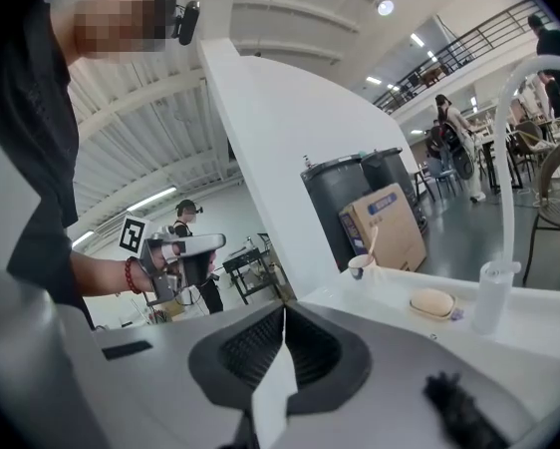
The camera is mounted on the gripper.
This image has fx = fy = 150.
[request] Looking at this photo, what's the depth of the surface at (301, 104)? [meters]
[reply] about 1.690 meters
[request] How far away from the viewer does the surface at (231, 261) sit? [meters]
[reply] about 1.842 meters
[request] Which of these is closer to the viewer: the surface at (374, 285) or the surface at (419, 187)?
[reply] the surface at (374, 285)
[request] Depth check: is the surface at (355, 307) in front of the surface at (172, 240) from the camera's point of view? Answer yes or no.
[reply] no
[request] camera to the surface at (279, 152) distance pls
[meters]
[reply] about 0.733 meters
